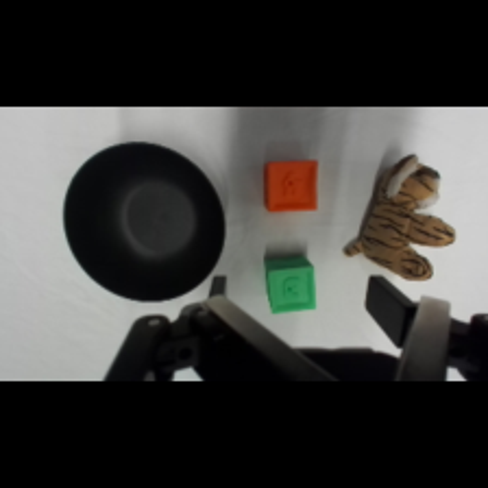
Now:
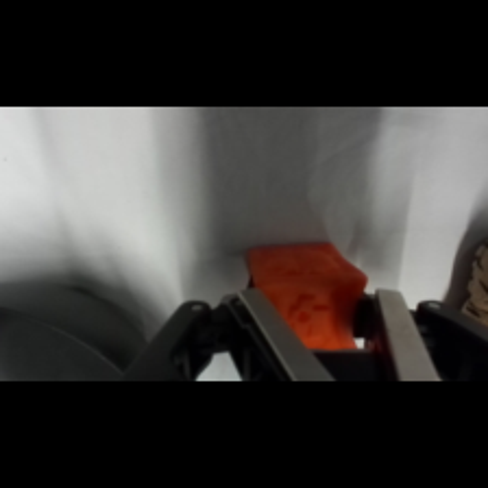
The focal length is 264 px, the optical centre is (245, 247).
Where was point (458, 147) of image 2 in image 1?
[375, 123]
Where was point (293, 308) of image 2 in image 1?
[290, 173]
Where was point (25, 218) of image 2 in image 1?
[161, 131]
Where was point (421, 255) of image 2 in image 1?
[356, 178]
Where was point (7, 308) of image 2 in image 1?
[175, 152]
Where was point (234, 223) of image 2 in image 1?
[264, 148]
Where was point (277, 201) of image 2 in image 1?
[287, 139]
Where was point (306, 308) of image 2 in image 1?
[296, 174]
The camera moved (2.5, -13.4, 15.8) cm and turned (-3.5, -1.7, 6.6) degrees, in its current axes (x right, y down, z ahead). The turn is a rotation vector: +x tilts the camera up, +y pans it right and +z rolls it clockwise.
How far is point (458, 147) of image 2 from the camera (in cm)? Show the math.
In image 1: (375, 123)
Lens distortion: small
With the camera's turn undone = (375, 123) rotated by (3.5, 1.7, -6.6) degrees = (373, 85)
Disparity in x = 373 − 458 = -85 px
Pixels from centre = 373 − 245 = 128 px
Depth = (focal length × move right − pixels from centre × move ahead) / disparity = (264 × 2.5 − 128 × 15.8) / (-85) = (660 − 2022.4) / (-85) = -1362.4 / (-85) = 16.0 cm
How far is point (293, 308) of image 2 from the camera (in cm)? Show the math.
In image 1: (290, 173)
Lens distortion: small
With the camera's turn undone = (290, 173) rotated by (3.5, 1.7, -6.6) degrees = (289, 150)
Disparity in y = 150 − 308 = -158 px
Pixels from centre = 150 − 247 = -97 px
Depth = (focal length × move down − pixels from centre × move ahead) / disparity = (264 × (-13.4) − (-97) × 15.8) / (-158) = (-3537.6 − (-1532.6)) / (-158) = -2005 / (-158) = 12.7 cm
